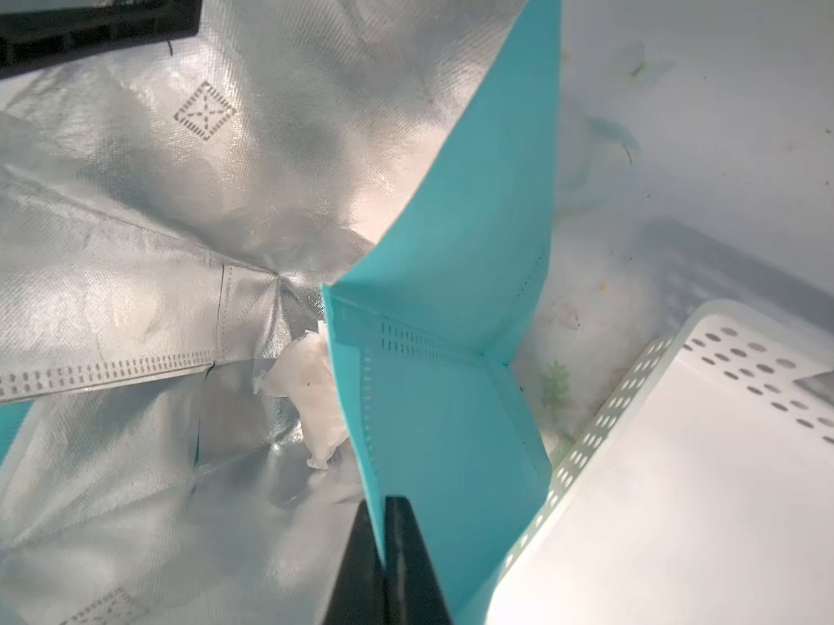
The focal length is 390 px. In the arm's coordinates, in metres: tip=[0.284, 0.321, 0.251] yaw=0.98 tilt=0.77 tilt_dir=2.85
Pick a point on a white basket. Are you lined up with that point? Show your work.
White basket: at (730, 506)
Spot straight below the gripper: (456, 438)
Error right in the image ~ 0.180 m
Error up in the image ~ -0.037 m
Image right, in the arm's axes = (cos(yaw), sin(yaw)) = (cos(0.98), sin(0.98)) = (0.557, 0.830)
Image up, in the arm's axes = (-sin(yaw), cos(yaw)) = (-0.830, 0.557)
Move = error right * image right + error up * image up = 0.180 * (0.557, 0.830) + (-0.037) * (-0.830, 0.557) = (0.131, 0.129) m
Target = tip + move = (0.284, 0.321) + (0.131, 0.129) = (0.415, 0.450) m
Length of the move = sqrt(0.131**2 + 0.129**2) = 0.184 m
Lined up (within 0.02 m)? 0.184 >= 0.02, so no
